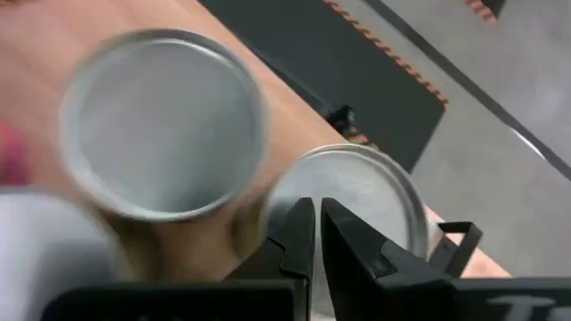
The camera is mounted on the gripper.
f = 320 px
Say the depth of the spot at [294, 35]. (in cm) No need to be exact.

Approximately 144 cm.

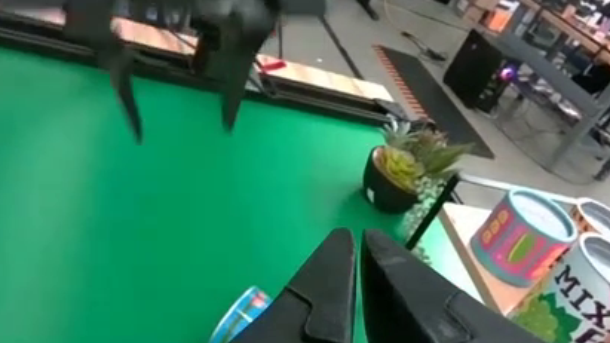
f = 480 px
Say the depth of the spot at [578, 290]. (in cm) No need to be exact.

Approximately 30 cm.

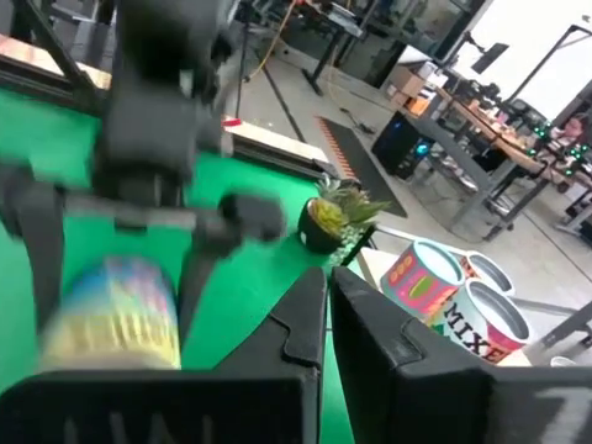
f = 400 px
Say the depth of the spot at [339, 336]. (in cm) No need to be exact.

Approximately 9 cm.

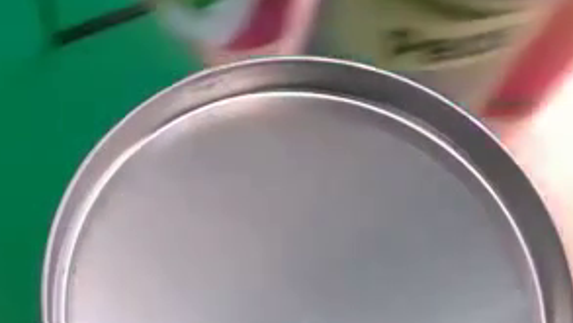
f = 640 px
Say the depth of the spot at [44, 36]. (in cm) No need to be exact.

Approximately 45 cm.

